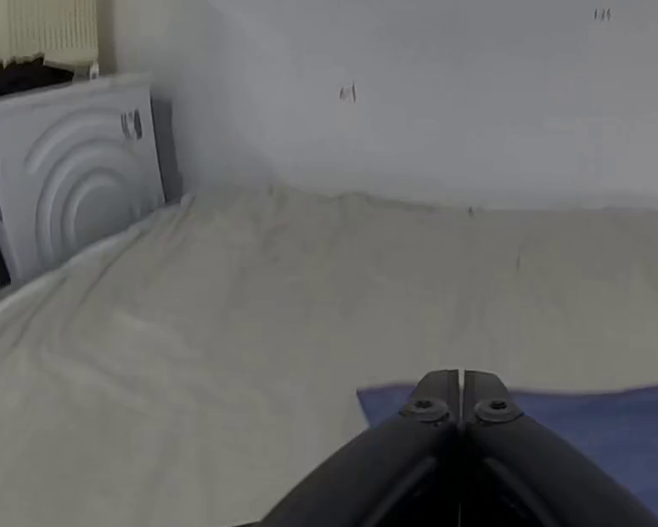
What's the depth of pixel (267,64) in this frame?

1.277 metres

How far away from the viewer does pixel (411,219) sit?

1.019 metres

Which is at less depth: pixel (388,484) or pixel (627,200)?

pixel (388,484)

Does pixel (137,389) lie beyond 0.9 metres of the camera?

no

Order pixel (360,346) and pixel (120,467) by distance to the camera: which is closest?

pixel (120,467)

